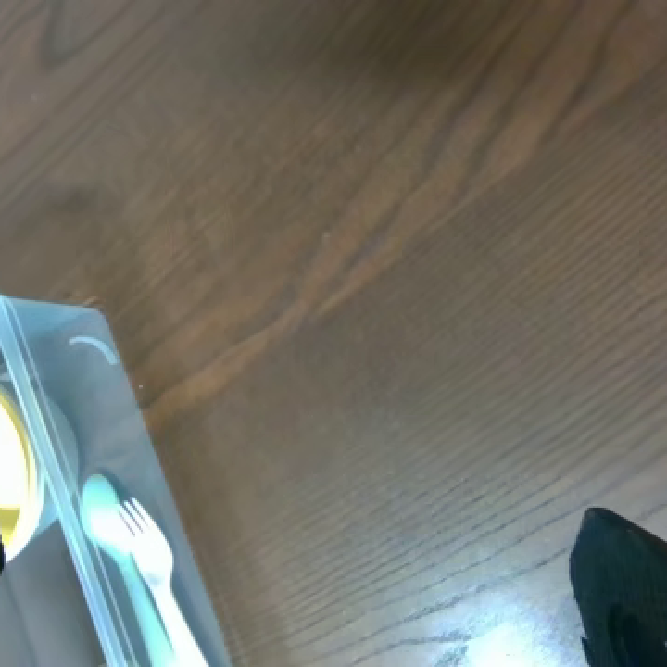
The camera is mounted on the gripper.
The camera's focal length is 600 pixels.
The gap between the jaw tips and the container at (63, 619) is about 15 inches.
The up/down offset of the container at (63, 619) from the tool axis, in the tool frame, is 11 inches down.
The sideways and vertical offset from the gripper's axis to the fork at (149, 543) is 3 inches left and 8 inches down.
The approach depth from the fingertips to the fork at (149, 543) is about 8 inches.
